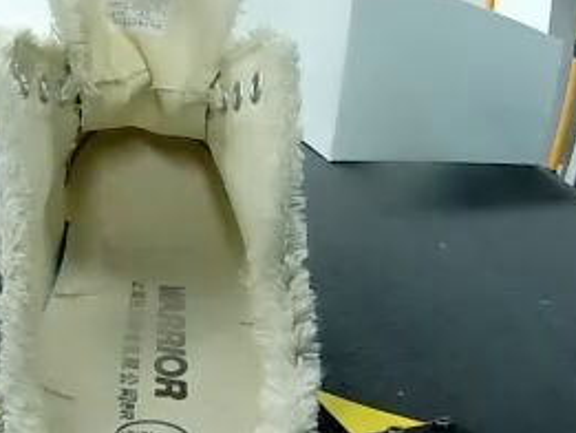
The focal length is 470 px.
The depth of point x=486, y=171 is 40.9 cm.
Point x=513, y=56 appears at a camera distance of 38.2 cm.
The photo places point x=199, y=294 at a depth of 14.0 cm.
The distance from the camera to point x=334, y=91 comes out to 33.3 cm.
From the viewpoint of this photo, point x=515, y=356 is 18.3 cm away.
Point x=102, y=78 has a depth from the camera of 14.9 cm.
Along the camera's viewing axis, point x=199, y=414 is 10.5 cm out.
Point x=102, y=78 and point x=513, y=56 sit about 37.9 cm from each other.
